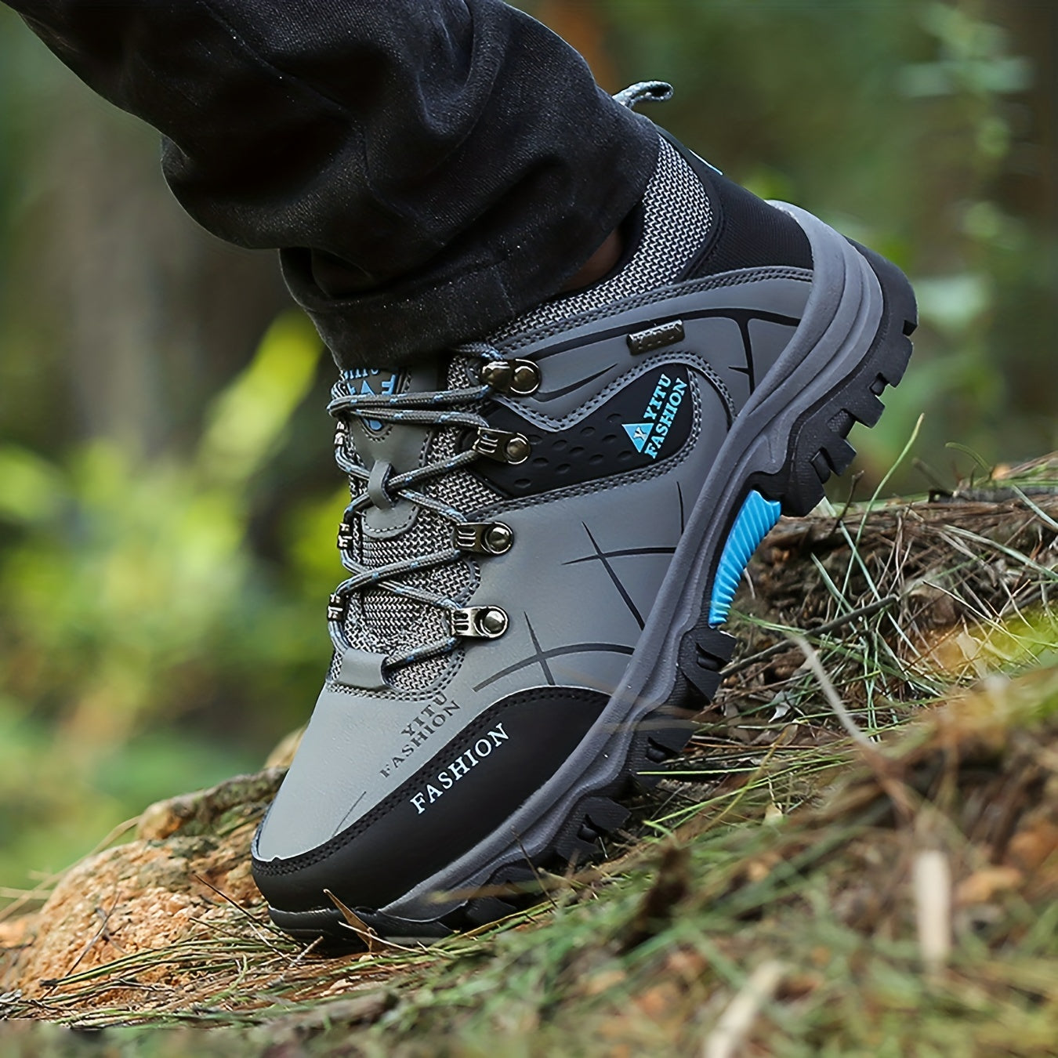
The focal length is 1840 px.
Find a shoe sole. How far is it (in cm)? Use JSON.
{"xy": [688, 595], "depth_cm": 59.3}
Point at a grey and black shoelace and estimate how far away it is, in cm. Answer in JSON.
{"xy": [403, 489], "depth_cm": 58.6}
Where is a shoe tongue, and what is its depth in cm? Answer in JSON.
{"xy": [411, 522], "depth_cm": 58.5}
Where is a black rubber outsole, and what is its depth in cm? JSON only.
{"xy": [693, 679], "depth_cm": 57.8}
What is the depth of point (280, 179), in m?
0.558
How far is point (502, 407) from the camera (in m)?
0.582
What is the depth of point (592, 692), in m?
0.570
